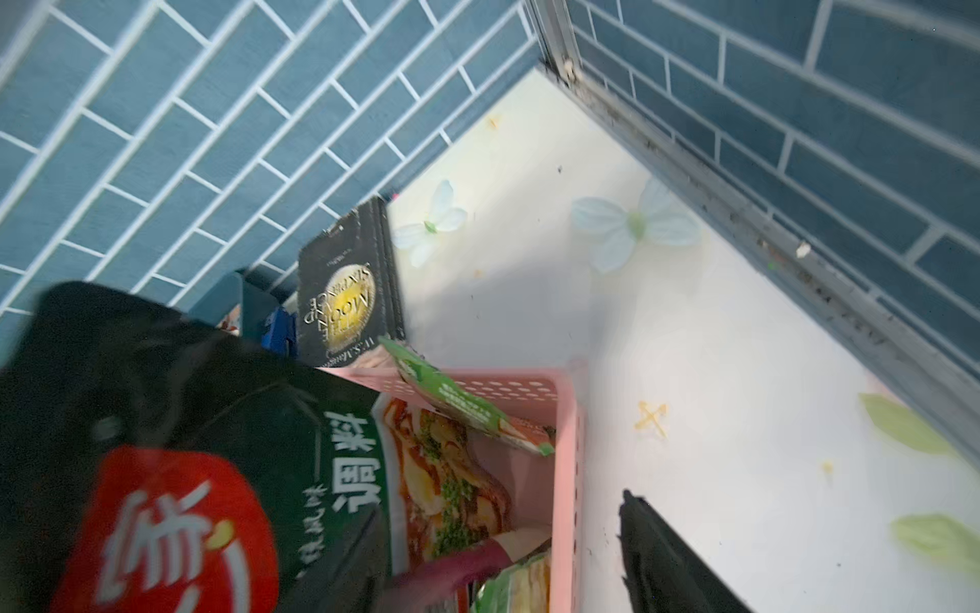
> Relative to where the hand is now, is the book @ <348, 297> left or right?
left
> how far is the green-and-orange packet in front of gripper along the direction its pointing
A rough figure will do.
9cm
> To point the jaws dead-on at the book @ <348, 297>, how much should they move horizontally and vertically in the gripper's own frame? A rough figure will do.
18cm left, 8cm down
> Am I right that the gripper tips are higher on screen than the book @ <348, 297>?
no
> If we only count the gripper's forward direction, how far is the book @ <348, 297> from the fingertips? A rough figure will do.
33cm
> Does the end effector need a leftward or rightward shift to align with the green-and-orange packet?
left
